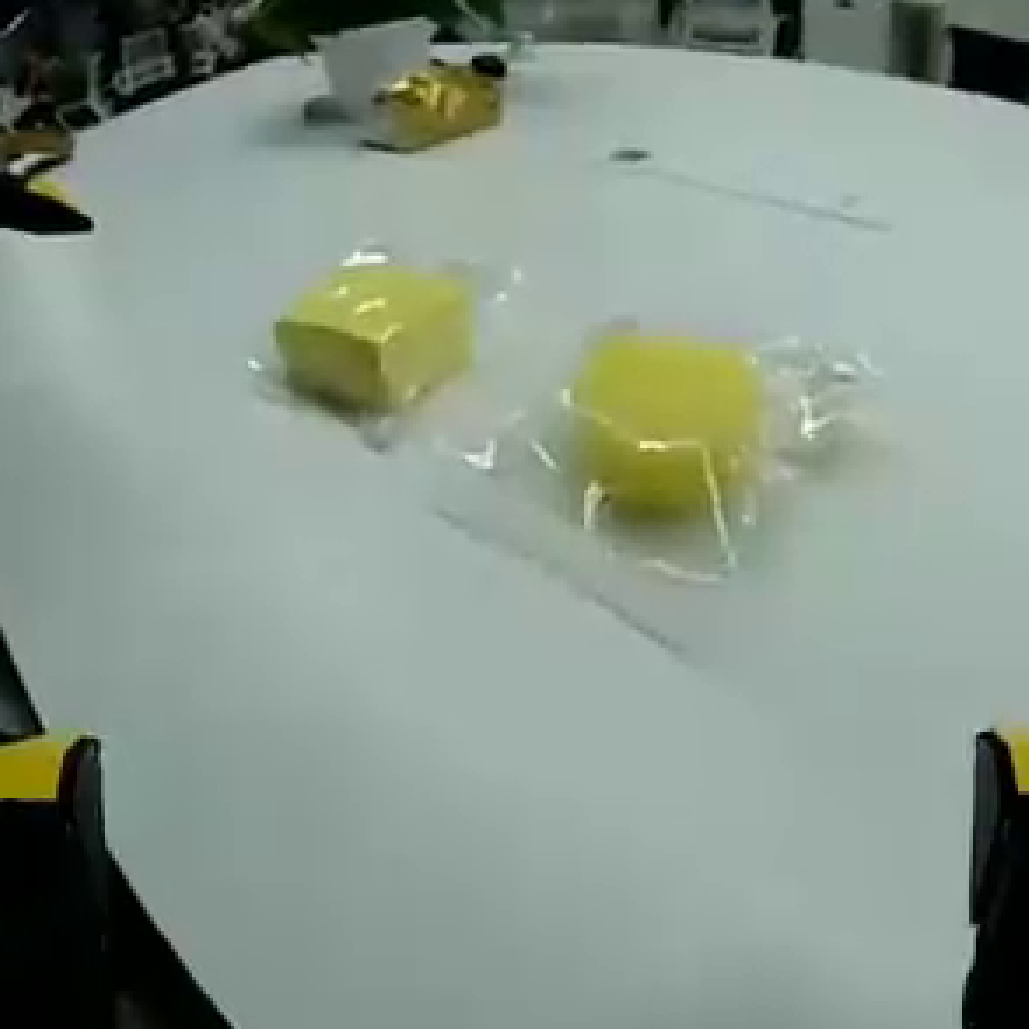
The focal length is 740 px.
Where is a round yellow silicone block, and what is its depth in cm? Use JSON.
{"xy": [663, 407], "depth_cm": 27.2}
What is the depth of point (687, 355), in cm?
29.3
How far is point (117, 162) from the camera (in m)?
1.051
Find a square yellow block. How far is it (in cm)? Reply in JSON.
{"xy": [376, 337], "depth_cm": 33.8}
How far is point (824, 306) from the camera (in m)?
0.398
